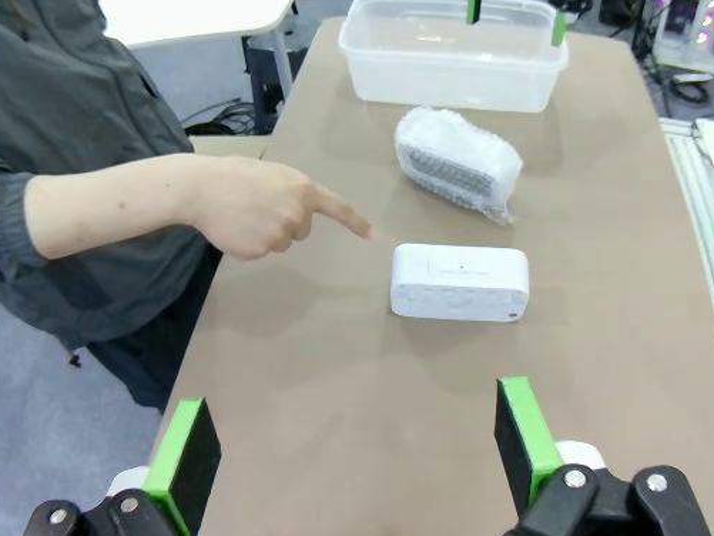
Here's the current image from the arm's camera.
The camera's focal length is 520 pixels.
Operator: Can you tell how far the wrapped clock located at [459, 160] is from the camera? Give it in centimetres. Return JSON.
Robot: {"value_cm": 57.1}
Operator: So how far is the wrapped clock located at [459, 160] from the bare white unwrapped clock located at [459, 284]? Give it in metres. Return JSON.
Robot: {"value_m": 0.165}
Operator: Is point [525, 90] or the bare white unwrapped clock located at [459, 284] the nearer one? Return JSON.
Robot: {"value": "bare white unwrapped clock located at [459, 284]"}
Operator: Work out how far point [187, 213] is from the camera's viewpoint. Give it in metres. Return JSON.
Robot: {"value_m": 0.387}
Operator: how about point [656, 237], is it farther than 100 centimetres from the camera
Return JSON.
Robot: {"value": false}
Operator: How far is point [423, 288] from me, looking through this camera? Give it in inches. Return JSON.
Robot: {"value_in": 19.3}
